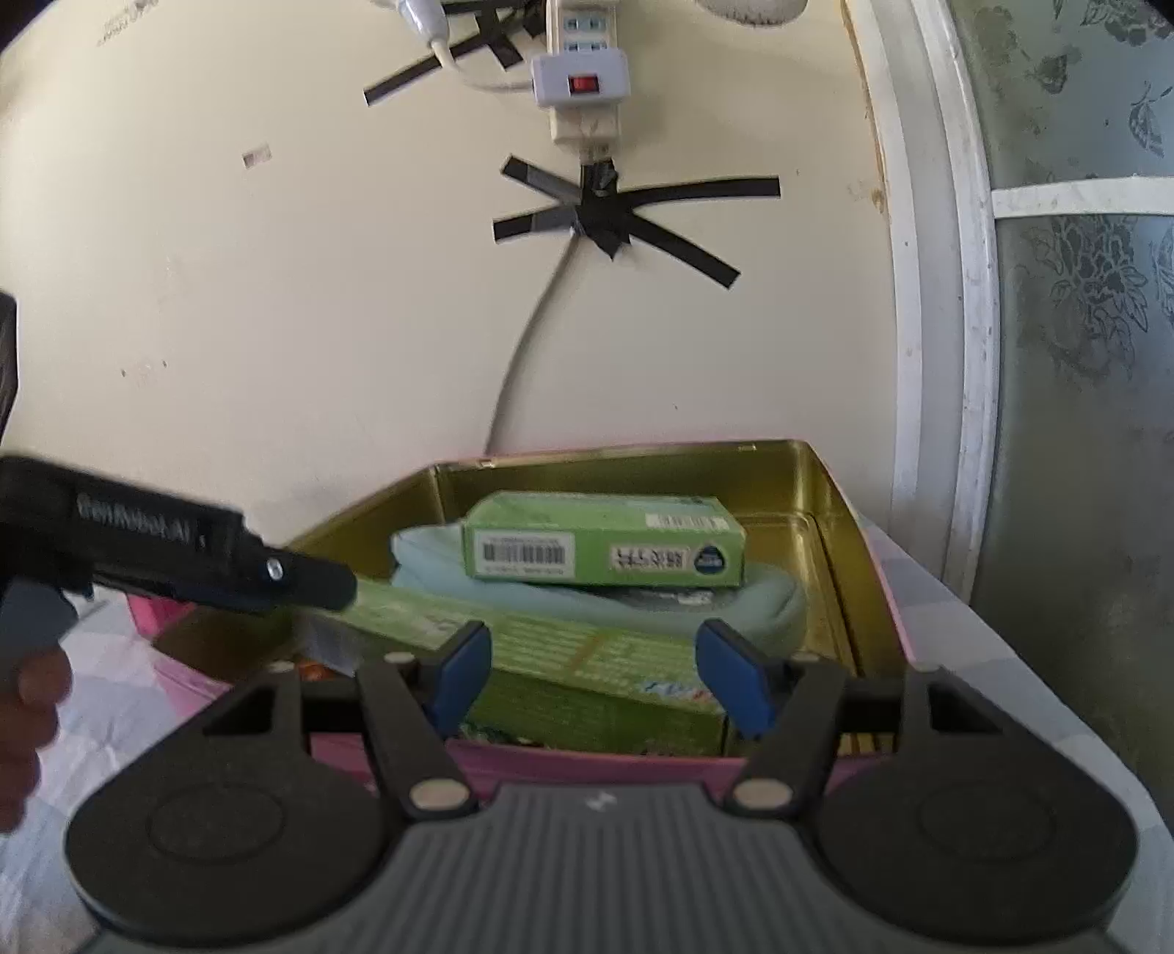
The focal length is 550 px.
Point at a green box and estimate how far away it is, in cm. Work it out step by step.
Location: (536, 538)
Opposite edges: (462, 535), (744, 544)
Span in the image = √((744 − 462)² + (544 − 535)²) = 282 px
True span ≈ 11.7 cm
Depth = focal length × true span ÷ span in the image = 550 × 11.7 ÷ 282 = 22.8 cm
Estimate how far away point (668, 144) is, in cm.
34.7
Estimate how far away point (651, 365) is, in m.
0.410
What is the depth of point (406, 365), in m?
0.409
